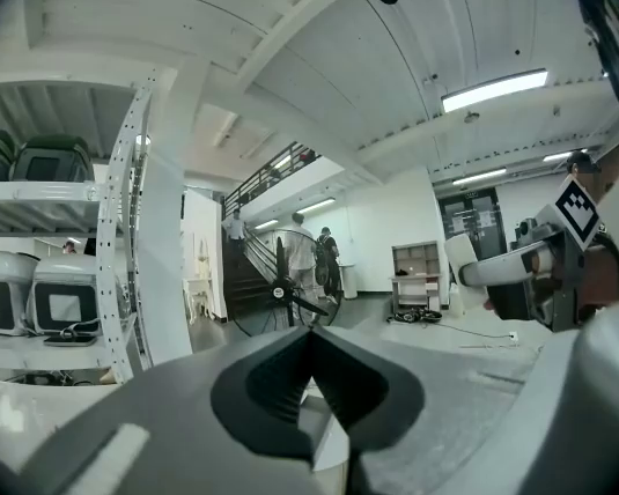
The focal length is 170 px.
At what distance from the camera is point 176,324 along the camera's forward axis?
0.72 metres

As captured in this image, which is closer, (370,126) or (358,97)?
(358,97)

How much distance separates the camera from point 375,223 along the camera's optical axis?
3.53 m

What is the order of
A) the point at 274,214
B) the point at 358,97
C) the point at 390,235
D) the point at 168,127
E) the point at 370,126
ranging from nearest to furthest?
the point at 168,127 → the point at 358,97 → the point at 370,126 → the point at 390,235 → the point at 274,214

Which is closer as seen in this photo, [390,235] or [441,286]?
[441,286]

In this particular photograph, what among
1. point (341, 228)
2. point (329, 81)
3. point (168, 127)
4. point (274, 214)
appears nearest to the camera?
point (168, 127)

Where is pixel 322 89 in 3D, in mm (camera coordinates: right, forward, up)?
(131, 1353, 1557)

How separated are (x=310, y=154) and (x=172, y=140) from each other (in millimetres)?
3245

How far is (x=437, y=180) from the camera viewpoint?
3272 millimetres

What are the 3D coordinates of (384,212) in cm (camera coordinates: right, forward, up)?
(155.3, 339.8, 72.1)

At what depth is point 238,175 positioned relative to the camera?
6.04m

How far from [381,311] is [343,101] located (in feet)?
10.27

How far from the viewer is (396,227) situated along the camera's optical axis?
3.27 metres

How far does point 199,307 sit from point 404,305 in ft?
12.75

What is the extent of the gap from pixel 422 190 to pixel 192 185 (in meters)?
6.96

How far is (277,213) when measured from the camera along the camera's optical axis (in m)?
4.57

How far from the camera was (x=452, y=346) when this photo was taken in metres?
1.52

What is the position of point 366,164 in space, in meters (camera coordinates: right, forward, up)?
(0.938, 2.629, 1.359)

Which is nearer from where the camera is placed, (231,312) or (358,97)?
(358,97)

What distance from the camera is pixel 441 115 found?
1.58 meters

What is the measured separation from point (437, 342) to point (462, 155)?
3353 millimetres

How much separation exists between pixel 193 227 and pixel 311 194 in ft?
8.88

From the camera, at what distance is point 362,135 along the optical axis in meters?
2.12
